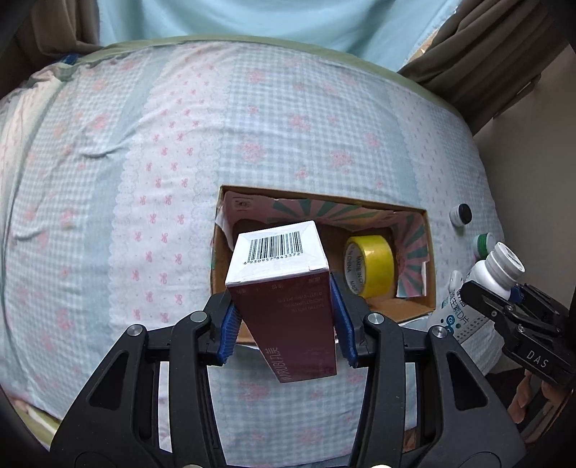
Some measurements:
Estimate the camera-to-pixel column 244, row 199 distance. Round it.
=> 27 cm
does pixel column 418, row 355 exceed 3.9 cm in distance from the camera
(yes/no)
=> yes
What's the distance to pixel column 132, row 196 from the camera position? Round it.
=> 30 cm
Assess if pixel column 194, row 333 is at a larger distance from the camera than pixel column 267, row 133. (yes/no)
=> no
